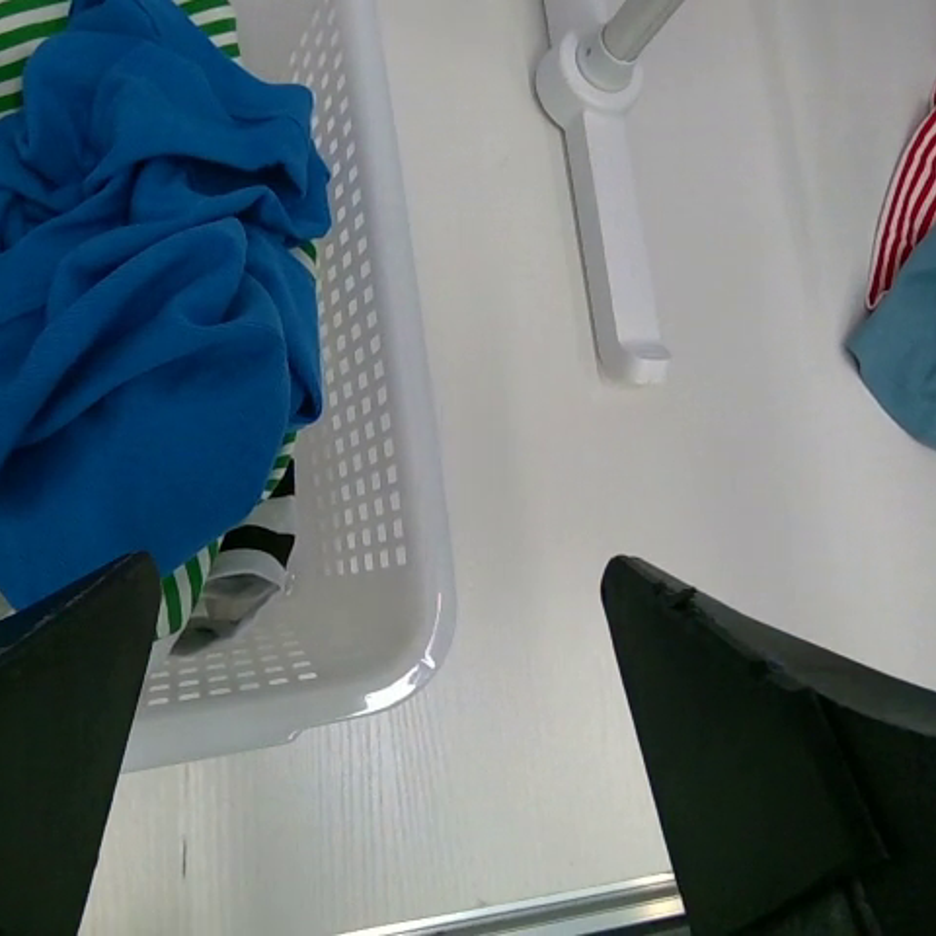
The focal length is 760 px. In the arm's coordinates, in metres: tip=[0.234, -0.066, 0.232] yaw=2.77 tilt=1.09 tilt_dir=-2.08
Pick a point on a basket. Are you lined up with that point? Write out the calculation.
Basket: at (357, 632)
Spot straight below the gripper: (276, 607)
Error right in the picture ≈ 0.026 m
Error up in the picture ≈ -0.010 m
Picture right, in the arm's axes = (cos(yaw), sin(yaw)) = (cos(2.77), sin(2.77)) = (-0.932, 0.363)
Picture up, in the arm's axes = (-sin(yaw), cos(yaw)) = (-0.363, -0.932)
Move = error right × picture right + error up × picture up = 0.026 × (-0.932, 0.363) + (-0.010) × (-0.363, -0.932) = (-0.021, 0.019) m
New position = tip + move = (0.234, -0.066) + (-0.021, 0.019) = (0.213, -0.047) m
Distance to move = √((-0.021)² + 0.019²) = 0.028 m
Lined up (within 0.02 m)? 0.028 ≥ 0.02, so no
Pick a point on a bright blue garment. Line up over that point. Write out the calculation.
Bright blue garment: at (67, 283)
Spot straight below the gripper: (276, 607)
Error right in the picture ≈ -0.080 m
Error up in the picture ≈ 0.092 m
Picture right, in the arm's axes = (cos(yaw), sin(yaw)) = (cos(2.77), sin(2.77)) = (-0.932, 0.363)
Picture up, in the arm's axes = (-sin(yaw), cos(yaw)) = (-0.363, -0.932)
Move = error right × picture right + error up × picture up = -0.080 × (-0.932, 0.363) + 0.092 × (-0.363, -0.932) = (0.041, -0.115) m
New position = tip + move = (0.234, -0.066) + (0.041, -0.115) = (0.275, -0.181) m
Distance to move = √(0.041² + (-0.115)²) = 0.122 m
Already lined up (within 0.02 m)? 0.122 ≥ 0.02, so no
